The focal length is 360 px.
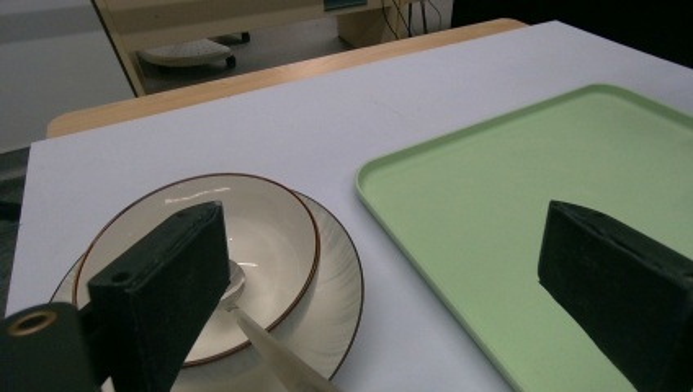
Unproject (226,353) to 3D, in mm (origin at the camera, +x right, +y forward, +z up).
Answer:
(-48, 141, -63)

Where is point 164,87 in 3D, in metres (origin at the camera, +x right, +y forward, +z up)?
(-0.822, 1.587, 0.491)

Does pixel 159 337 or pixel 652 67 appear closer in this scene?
pixel 159 337

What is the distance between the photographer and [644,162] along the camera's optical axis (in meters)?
0.343

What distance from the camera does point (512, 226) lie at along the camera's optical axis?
0.922 feet

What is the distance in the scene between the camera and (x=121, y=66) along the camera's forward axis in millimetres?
1193

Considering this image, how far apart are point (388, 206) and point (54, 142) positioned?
0.339 metres

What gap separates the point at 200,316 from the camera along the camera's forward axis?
0.261 feet

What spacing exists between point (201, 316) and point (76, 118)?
1.551ft

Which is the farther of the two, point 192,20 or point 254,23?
point 254,23

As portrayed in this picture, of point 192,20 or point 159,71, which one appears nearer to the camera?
point 192,20

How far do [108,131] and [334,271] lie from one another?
11.87 inches

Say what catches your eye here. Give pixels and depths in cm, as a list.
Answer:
- spoon (245, 319): 15.8 cm

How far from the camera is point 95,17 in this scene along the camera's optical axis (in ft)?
3.535

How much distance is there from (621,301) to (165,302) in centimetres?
8.9

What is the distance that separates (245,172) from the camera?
325 mm

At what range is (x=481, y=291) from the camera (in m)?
0.239

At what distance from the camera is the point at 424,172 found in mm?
327
